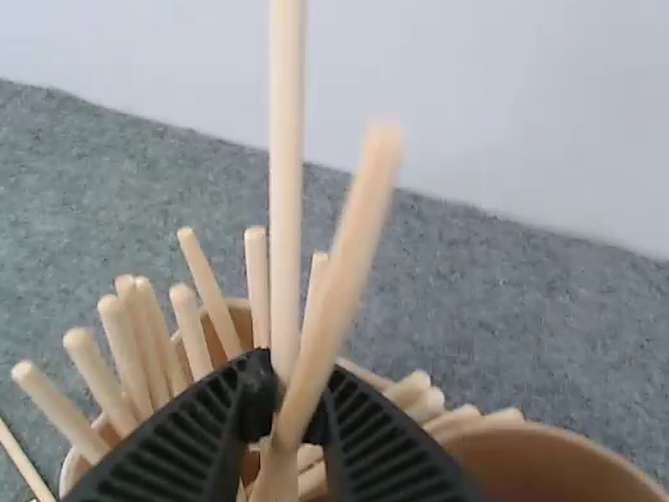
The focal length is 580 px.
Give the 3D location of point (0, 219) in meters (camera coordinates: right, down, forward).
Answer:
(-0.216, -0.020, 0.375)

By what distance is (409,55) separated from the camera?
347mm

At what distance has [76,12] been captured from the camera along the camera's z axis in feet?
1.278

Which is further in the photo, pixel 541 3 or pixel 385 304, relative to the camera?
pixel 385 304

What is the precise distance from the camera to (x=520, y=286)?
386 millimetres

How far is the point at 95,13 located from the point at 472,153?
0.870ft

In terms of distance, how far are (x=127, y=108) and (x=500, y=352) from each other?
1.063 feet

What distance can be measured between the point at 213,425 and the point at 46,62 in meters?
0.416

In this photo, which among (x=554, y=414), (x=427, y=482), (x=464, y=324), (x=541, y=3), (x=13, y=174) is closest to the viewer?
(x=427, y=482)

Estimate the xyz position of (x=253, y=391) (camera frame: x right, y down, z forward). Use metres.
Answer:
(-0.016, 0.028, 0.114)

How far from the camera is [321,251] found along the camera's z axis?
1.268 feet

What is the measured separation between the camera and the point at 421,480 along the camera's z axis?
90 mm

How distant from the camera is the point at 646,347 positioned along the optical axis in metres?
0.366

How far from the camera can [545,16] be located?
1.012 feet

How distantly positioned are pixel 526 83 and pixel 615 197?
10.6cm

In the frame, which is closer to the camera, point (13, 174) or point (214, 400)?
point (214, 400)

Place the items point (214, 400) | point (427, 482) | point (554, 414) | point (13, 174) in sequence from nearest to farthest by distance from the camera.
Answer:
point (427, 482) → point (214, 400) → point (554, 414) → point (13, 174)

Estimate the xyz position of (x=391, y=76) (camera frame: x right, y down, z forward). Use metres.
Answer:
(0.035, -0.108, 0.361)

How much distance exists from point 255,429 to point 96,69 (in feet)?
1.258

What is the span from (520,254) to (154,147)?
0.900 ft

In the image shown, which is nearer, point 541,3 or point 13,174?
point 541,3

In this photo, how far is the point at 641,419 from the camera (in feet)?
1.103

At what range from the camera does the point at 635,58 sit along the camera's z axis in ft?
1.025
